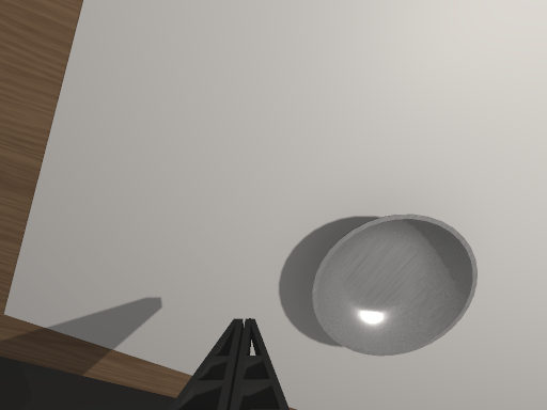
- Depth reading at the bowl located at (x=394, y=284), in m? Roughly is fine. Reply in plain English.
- I'd estimate 0.23 meters.
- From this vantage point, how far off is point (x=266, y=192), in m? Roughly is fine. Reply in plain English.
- Roughly 0.21 meters.
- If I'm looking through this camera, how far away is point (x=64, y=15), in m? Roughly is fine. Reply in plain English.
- 0.17 meters from the camera.
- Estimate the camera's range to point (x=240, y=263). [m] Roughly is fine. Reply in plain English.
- 0.22 meters from the camera.
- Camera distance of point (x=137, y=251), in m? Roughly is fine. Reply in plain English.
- Close to 0.22 meters.
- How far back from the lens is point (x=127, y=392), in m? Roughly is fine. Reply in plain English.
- Approximately 0.60 meters.
